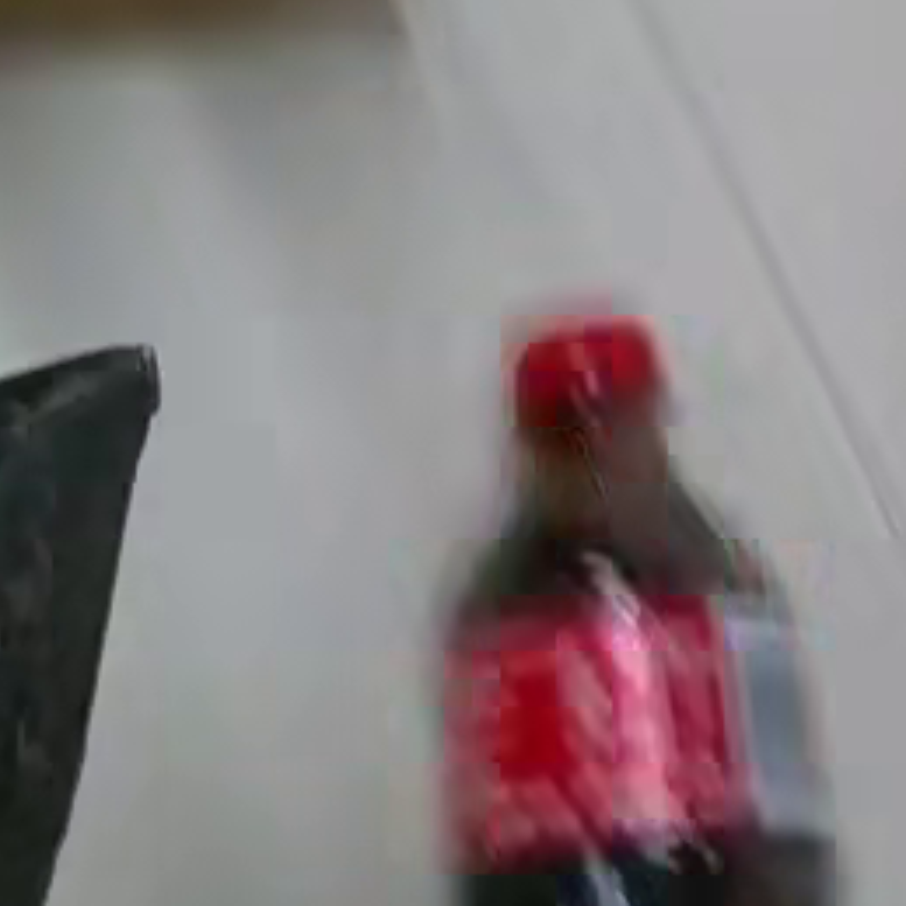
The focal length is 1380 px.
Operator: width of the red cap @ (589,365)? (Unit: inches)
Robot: 0.9 in
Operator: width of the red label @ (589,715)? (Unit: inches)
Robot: 1.5 in
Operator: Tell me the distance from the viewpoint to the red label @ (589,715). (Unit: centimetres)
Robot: 17.5 cm
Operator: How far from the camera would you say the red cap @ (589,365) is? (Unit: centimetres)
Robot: 21.2 cm
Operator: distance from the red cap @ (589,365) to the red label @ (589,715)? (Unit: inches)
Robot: 2.2 in
